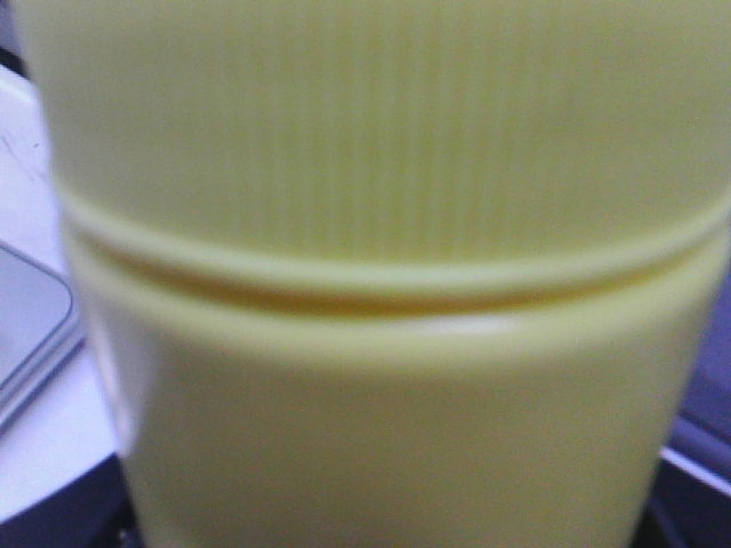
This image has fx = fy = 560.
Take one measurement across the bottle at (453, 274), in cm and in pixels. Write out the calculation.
Real size ≈ 8.3 cm
Opposite edges: (74, 274), (721, 274)
Size in the image = 721 − 74 = 647 px
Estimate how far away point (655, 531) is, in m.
0.060
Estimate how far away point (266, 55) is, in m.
0.052
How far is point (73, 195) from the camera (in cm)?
6.6
